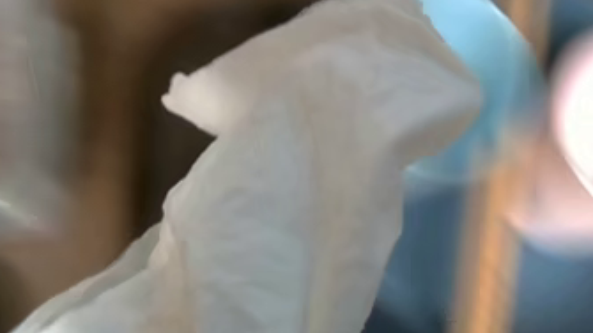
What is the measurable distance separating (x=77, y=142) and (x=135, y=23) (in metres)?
0.072

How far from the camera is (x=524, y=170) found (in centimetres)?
24.0

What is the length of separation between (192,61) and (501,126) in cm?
15.9

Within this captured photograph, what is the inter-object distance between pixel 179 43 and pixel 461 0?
14.5cm

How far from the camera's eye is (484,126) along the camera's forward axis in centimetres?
21.8

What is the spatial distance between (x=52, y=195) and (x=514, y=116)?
20.7 cm

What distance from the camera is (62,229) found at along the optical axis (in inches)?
10.52

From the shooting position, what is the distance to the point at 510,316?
0.272 metres

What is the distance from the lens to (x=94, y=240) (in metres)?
0.268

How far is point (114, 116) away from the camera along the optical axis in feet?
0.942

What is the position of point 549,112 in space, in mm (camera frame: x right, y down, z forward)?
(94, -20, 222)

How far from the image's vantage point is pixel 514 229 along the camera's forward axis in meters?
0.237

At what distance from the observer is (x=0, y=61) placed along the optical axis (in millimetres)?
286

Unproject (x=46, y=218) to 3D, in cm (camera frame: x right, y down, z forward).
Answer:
(-11.9, 2.5, 26.6)

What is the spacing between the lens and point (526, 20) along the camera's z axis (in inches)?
10.56

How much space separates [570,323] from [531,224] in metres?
0.050

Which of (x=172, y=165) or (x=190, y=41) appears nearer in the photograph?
(x=172, y=165)

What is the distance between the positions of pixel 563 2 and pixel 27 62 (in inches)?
10.48

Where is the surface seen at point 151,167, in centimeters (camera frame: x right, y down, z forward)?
(-7.2, 0.1, 28.1)
